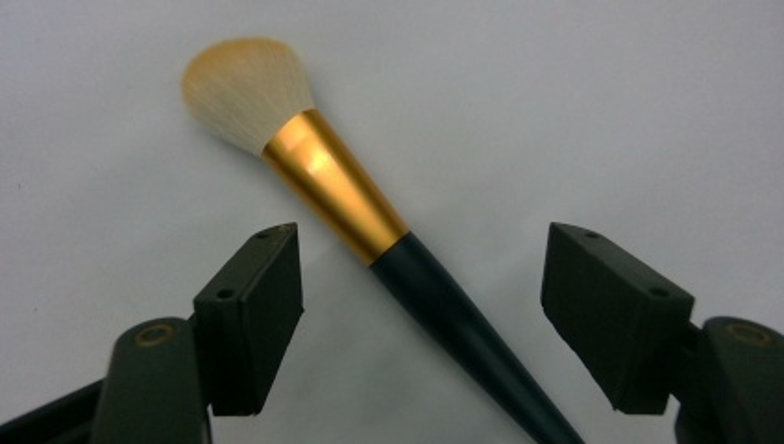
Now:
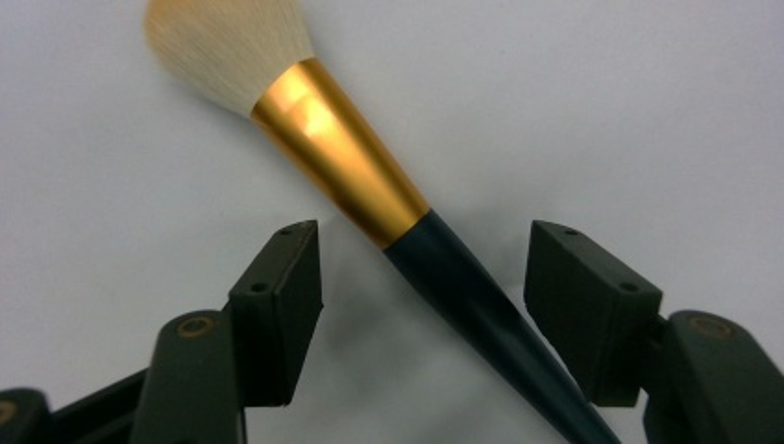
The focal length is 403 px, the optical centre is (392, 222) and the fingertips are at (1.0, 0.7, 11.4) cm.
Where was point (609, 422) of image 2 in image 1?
[590, 437]
